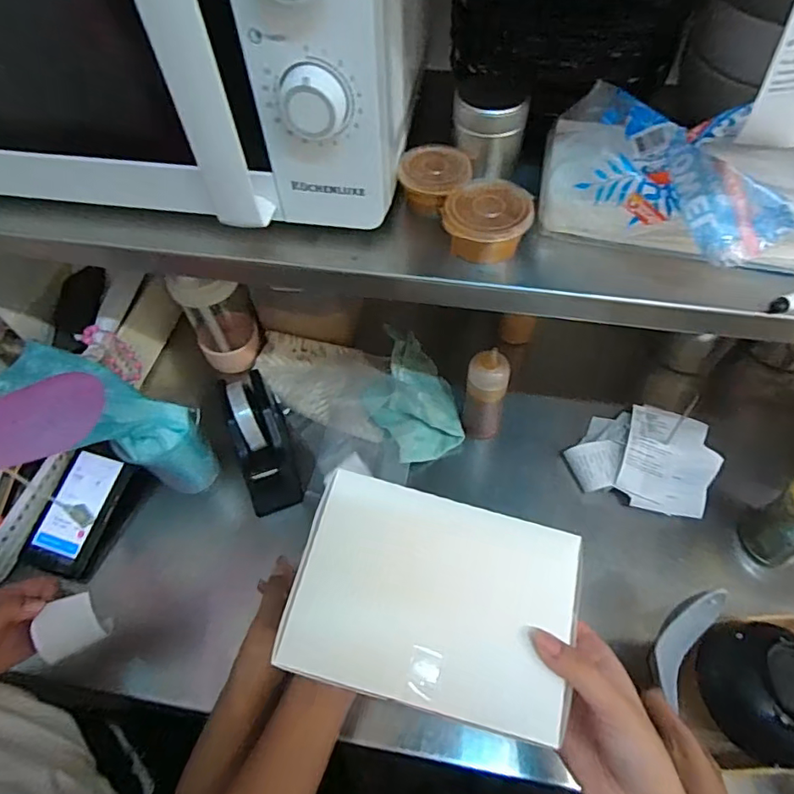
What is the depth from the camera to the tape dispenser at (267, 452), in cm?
63.9
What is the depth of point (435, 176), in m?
0.418
